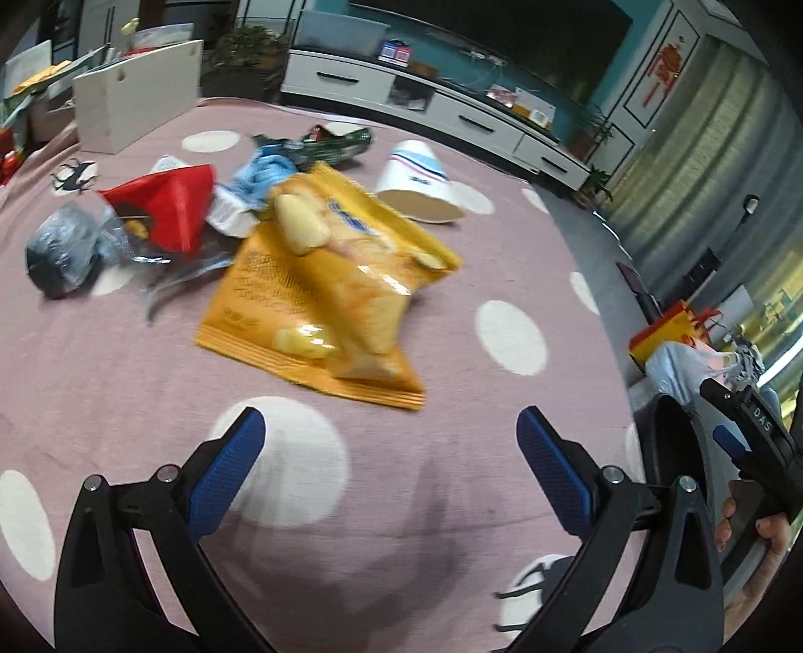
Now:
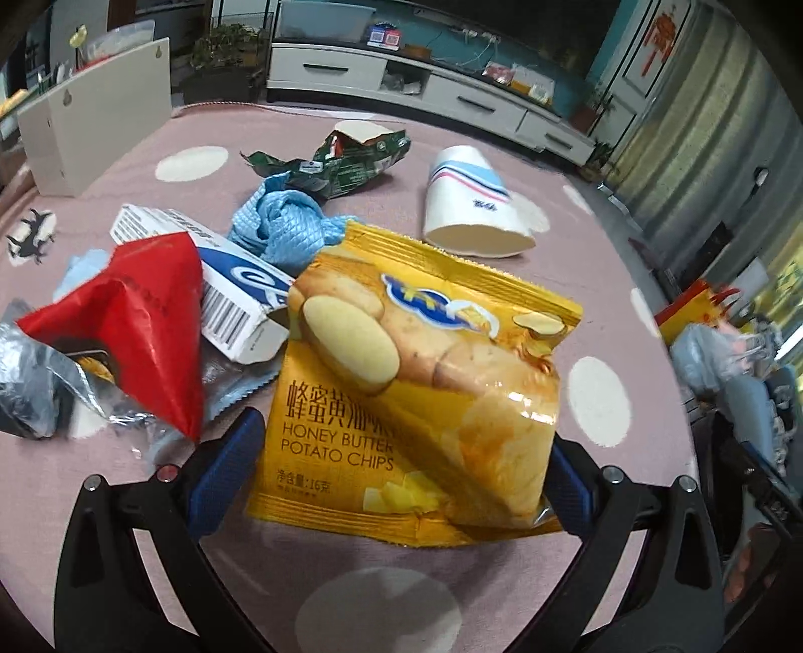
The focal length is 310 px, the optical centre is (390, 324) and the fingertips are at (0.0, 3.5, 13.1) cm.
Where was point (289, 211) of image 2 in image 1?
[273, 166]
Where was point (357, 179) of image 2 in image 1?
[330, 160]
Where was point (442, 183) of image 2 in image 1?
[389, 164]
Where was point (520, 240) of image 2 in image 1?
[447, 208]
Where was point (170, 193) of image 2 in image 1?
[193, 158]
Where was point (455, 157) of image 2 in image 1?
[405, 148]
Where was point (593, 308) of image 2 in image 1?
[521, 273]
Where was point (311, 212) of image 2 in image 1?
[288, 171]
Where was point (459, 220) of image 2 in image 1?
[394, 187]
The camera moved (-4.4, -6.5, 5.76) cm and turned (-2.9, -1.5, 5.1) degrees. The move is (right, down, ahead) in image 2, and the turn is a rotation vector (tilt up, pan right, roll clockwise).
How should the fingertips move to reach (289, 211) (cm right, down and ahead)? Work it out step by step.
In image 1: (273, 166)
Lens distortion: too large to triangulate
Estimated depth ≈ 13.7 cm
Right of the camera ≈ -4.9 cm
Down from the camera ≈ -5.4 cm
From the fingertips = (right, down, depth) − fingertips = (-4.9, -5.4, 13.7) − (0.0, 3.5, 13.1) = (-4.9, -8.9, 0.6) cm
Is that point where the fingertips would close? no
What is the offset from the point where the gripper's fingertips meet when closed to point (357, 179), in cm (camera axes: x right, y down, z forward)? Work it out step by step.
In image 1: (330, 160)
Lens distortion: too large to triangulate
Estimated depth ≈ 21.3 cm
Right of the camera ≈ -2.5 cm
Down from the camera ≈ -10.8 cm
From the fingertips = (right, down, depth) − fingertips = (-2.5, -10.8, 21.3) − (0.0, 3.5, 13.1) = (-2.5, -14.3, 8.2) cm
Is that point where the fingertips would close? no
